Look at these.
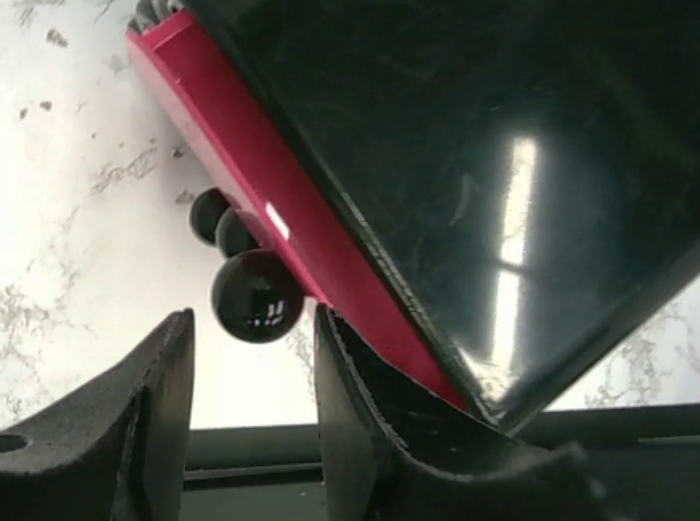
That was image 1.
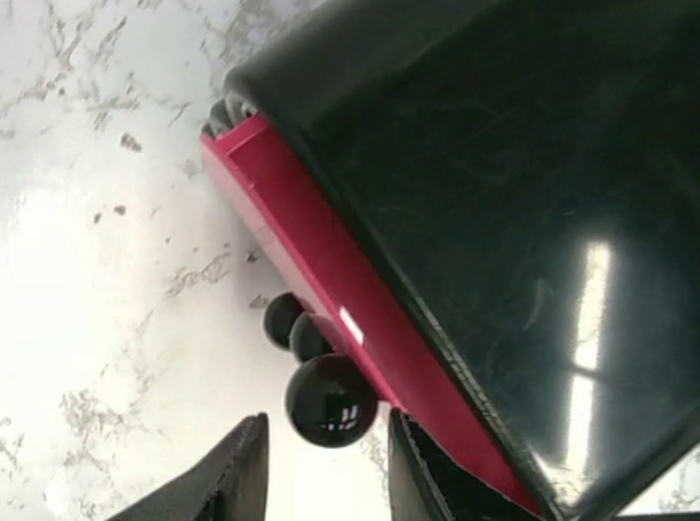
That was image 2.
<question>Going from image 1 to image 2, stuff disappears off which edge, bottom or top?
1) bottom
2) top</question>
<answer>1)</answer>
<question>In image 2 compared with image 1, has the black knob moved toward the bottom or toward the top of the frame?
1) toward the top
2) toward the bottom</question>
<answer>2)</answer>
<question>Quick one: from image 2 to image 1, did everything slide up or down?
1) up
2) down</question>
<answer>1)</answer>
